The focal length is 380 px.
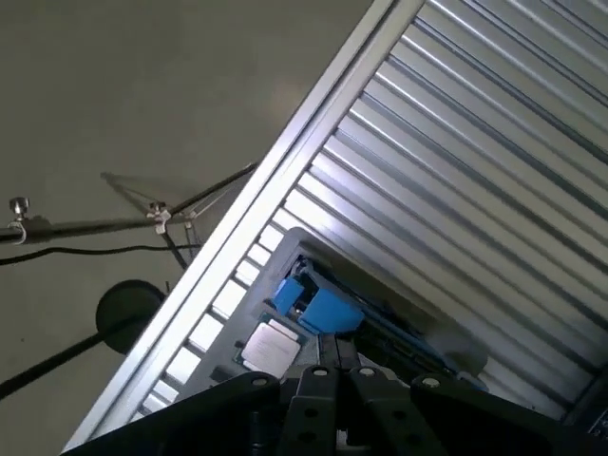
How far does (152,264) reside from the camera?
3.816ft

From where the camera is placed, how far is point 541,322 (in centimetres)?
34.4

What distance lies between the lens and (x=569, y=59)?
1.106 ft

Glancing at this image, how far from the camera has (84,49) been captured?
1178 mm

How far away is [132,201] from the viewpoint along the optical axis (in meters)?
1.166

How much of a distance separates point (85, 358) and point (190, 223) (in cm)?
54.9

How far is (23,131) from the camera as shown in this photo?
119.1cm

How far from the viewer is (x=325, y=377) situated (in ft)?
0.378

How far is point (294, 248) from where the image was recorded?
0.336 m

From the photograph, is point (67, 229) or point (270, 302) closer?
point (270, 302)

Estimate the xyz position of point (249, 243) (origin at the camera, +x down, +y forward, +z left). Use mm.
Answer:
(10, 348, 50)

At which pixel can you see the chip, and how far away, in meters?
(271, 347), 0.330 meters

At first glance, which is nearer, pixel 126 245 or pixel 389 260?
pixel 389 260

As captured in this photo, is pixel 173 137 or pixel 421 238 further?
pixel 173 137

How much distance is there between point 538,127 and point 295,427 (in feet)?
1.186

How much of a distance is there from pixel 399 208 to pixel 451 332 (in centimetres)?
12.3

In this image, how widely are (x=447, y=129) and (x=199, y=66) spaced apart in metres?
1.021

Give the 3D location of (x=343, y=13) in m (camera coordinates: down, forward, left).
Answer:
(-0.669, 1.138, -0.122)
